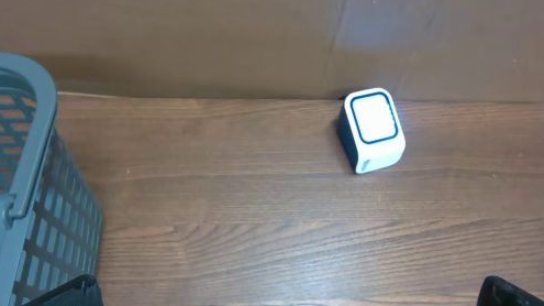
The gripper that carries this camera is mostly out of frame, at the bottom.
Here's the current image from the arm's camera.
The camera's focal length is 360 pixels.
1. Would moving the gripper 0.08 metres in its pointing direction leave it still before the grey basket near column 18, row 216?
Yes.
2. Determine if the grey basket near column 18, row 216 is positioned left of the end effector.
Yes.
